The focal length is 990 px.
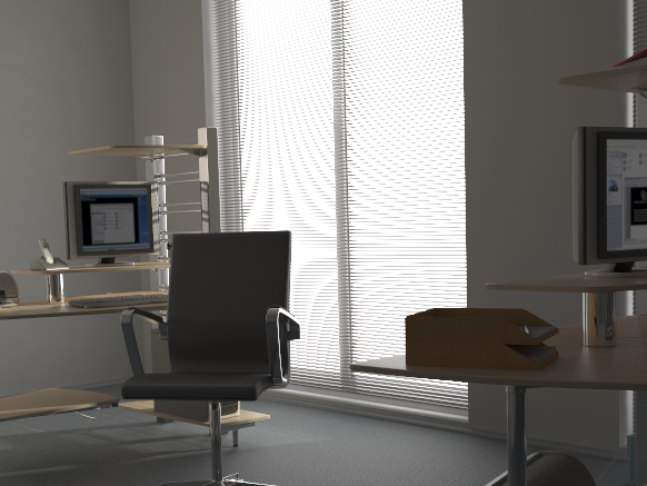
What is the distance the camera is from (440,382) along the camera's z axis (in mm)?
5133

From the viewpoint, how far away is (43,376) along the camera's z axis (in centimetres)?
633

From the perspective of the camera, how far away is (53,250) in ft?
21.0

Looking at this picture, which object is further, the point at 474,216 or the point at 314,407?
the point at 314,407

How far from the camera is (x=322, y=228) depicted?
586 cm

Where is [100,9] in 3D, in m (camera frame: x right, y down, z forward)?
(-1.51, -1.57, 6.68)

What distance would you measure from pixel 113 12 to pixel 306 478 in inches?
155

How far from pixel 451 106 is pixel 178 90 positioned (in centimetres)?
219

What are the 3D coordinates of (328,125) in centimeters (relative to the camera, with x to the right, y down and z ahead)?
(2, -68, 580)

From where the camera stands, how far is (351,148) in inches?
223

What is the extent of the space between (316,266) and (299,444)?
144 cm

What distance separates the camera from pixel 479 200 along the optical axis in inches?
191

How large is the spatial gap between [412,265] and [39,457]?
7.23 ft

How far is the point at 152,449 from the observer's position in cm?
468

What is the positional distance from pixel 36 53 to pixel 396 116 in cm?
247

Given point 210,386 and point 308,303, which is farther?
point 308,303

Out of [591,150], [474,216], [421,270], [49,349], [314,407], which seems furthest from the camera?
[49,349]

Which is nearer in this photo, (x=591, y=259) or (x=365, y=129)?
(x=591, y=259)

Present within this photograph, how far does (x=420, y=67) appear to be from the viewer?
5189mm

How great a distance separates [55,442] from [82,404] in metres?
0.62

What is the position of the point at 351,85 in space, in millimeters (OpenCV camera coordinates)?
(155, -885, 5659)

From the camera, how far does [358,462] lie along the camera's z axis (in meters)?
4.37

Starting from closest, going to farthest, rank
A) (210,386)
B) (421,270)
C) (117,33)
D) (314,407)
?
(210,386) → (421,270) → (314,407) → (117,33)
